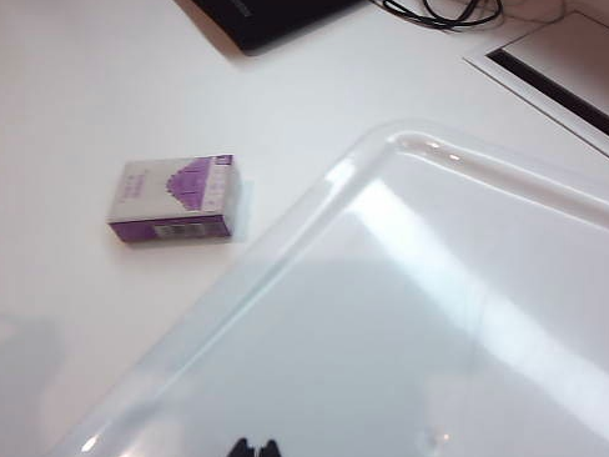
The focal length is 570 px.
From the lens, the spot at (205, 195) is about 14 inches away.
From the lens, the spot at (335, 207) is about 14 inches away.
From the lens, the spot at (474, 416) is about 10 inches away.
